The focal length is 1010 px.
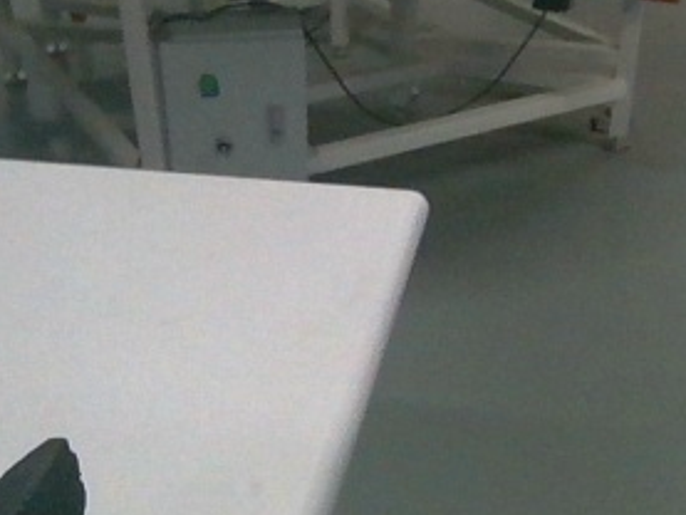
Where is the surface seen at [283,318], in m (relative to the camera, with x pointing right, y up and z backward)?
(-0.032, -0.033, -0.562)

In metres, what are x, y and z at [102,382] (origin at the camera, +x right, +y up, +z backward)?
(-0.121, -0.063, -0.522)

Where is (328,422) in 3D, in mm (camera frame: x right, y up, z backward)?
(-6, -79, -488)

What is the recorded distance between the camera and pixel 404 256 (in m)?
0.62

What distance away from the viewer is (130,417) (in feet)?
1.63

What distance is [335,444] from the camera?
479 mm

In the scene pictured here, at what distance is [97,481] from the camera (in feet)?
1.51

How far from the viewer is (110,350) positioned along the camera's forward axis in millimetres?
545

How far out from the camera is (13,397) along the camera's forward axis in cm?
51.4

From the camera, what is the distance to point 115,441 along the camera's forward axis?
48.2cm

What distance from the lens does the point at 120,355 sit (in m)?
0.54

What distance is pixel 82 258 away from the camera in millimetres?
624
